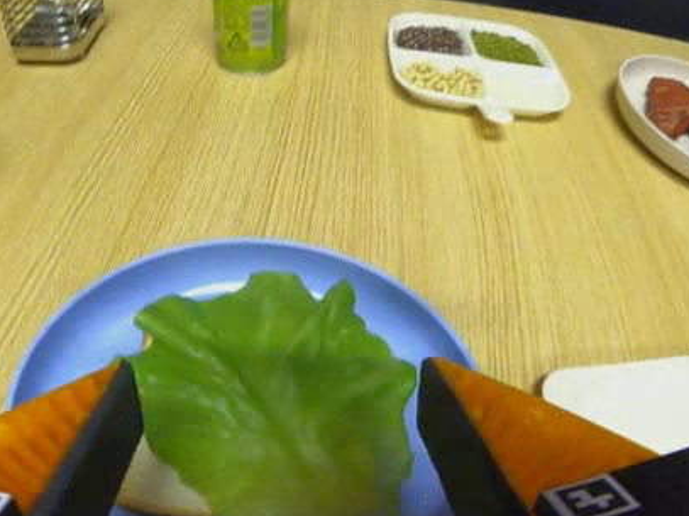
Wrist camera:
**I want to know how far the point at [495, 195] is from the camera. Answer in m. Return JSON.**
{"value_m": 0.36}

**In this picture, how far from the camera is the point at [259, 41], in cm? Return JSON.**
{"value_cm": 40}

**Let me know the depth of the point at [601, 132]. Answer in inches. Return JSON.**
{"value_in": 17}

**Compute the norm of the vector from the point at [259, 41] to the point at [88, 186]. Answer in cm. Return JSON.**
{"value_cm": 19}

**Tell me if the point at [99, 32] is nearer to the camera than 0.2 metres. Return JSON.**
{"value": false}

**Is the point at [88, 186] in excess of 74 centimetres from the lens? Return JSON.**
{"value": false}

